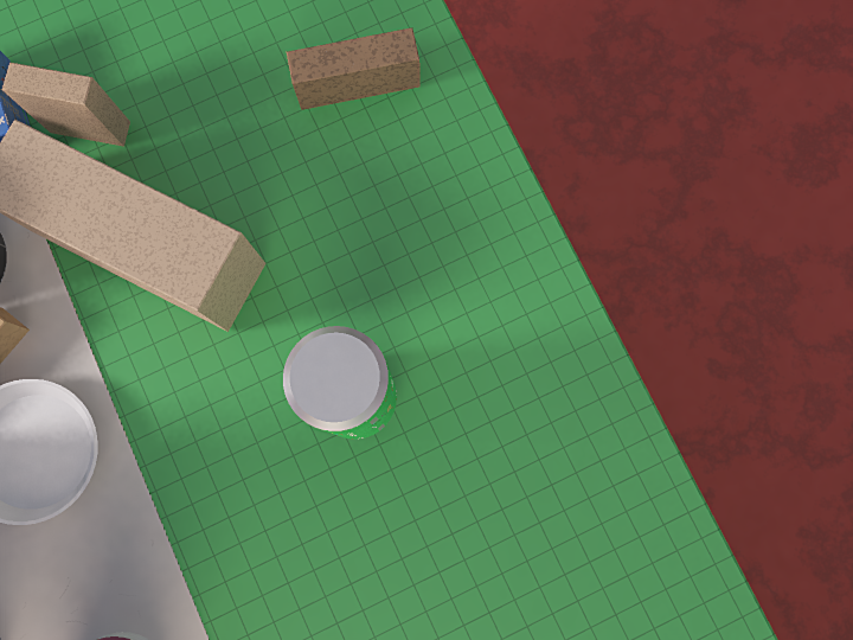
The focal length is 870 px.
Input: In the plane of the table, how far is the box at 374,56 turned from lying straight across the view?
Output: 12°
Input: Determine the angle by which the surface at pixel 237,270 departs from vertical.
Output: 0°
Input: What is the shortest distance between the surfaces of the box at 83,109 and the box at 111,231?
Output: 20 mm
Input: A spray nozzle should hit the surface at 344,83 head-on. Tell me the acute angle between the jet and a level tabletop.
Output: 0°
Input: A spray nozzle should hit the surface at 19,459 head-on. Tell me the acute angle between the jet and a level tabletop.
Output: 90°
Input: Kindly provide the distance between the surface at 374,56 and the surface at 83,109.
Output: 184 mm
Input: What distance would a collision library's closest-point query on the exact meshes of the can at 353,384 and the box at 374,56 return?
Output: 175 mm
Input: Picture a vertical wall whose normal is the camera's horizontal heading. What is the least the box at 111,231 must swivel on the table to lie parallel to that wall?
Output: 27°
